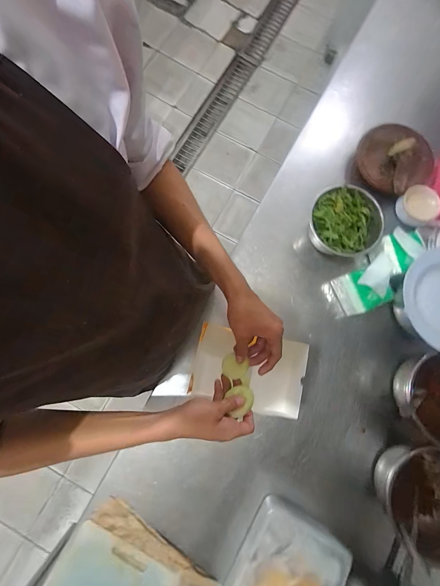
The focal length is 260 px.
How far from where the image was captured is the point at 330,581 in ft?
1.500

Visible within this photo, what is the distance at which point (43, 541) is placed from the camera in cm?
123.8

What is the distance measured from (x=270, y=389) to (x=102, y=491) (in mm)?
413

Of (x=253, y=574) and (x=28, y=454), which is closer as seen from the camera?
(x=28, y=454)

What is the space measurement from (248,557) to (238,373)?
14.31 inches

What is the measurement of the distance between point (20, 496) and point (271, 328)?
1.698m

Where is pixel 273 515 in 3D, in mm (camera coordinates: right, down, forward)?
(103, 431, 501)

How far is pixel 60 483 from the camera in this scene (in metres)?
1.302

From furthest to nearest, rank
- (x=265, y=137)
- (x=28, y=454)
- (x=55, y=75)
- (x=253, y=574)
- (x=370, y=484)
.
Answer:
(x=265, y=137) → (x=370, y=484) → (x=253, y=574) → (x=28, y=454) → (x=55, y=75)

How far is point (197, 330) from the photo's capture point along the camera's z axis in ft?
1.944

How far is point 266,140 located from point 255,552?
1.890 m

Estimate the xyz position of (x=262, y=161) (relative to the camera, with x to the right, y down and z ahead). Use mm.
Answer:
(267, -832, 1636)

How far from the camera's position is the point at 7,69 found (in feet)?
0.434

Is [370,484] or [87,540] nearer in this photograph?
[87,540]

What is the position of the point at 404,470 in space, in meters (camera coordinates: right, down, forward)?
(0.411, 0.396, 0.578)

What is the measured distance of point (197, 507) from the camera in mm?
552

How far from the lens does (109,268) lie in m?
0.228

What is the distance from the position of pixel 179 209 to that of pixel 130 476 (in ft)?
1.828

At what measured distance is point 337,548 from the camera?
0.479m

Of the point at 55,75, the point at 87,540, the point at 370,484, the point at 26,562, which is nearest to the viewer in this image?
the point at 55,75

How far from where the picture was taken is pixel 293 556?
48.0cm

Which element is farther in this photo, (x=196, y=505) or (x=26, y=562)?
(x=26, y=562)

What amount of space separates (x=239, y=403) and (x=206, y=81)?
207.2cm
